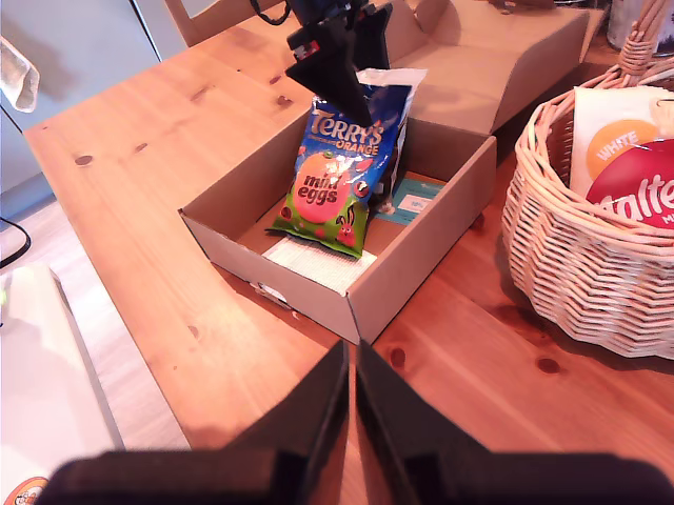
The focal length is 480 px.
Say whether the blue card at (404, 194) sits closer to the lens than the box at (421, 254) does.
No.
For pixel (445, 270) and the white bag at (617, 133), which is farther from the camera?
pixel (445, 270)
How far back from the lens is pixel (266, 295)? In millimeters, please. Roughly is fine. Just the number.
409
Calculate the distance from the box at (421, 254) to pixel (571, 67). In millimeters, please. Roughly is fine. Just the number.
320
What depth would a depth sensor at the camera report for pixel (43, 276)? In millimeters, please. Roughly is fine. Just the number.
492
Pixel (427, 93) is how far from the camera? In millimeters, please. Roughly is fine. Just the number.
491
